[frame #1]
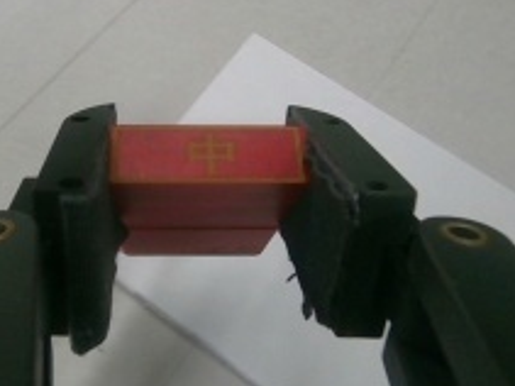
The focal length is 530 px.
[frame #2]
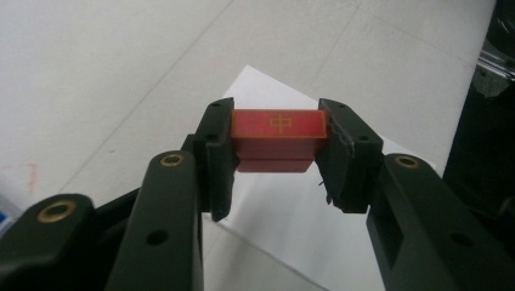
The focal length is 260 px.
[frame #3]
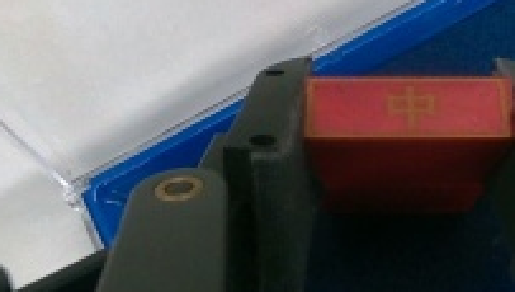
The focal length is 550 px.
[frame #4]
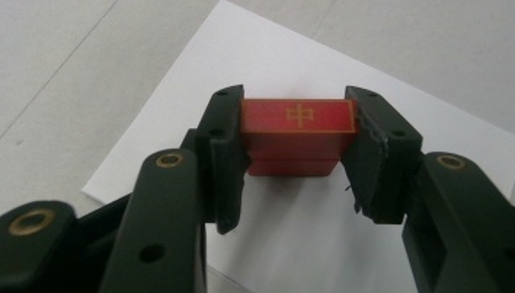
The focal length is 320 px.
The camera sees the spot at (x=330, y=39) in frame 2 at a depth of 8.3 inches.
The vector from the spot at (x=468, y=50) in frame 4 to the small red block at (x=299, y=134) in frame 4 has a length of 4.1 inches.
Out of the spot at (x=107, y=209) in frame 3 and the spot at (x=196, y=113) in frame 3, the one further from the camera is the spot at (x=196, y=113) in frame 3.
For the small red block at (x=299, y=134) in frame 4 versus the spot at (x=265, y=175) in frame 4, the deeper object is the spot at (x=265, y=175) in frame 4.
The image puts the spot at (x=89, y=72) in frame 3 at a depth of 6.5 inches.
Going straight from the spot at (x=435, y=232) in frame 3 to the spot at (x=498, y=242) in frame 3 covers 0.5 inches.
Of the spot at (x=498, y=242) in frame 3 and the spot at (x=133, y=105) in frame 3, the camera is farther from the spot at (x=133, y=105) in frame 3.
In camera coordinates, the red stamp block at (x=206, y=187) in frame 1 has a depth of 3.8 inches.
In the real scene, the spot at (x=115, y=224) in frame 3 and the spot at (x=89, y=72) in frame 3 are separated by 2.1 inches, point to point.
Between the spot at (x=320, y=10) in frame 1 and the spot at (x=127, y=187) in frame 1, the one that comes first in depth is the spot at (x=127, y=187) in frame 1.
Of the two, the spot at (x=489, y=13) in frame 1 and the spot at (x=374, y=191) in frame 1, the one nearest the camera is the spot at (x=374, y=191) in frame 1.
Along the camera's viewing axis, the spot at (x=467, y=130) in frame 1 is 8.1 inches out.
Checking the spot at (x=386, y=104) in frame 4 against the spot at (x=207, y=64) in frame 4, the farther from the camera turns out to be the spot at (x=207, y=64) in frame 4.
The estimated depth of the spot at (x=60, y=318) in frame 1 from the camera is 3.1 inches.
